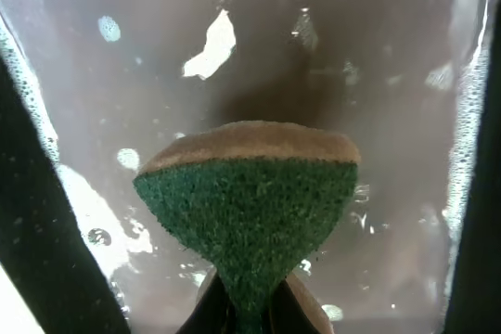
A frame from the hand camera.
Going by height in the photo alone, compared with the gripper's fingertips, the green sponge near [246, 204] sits higher.
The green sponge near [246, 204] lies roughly 3.7 cm from the fingertips.
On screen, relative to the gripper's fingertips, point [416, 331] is lower.
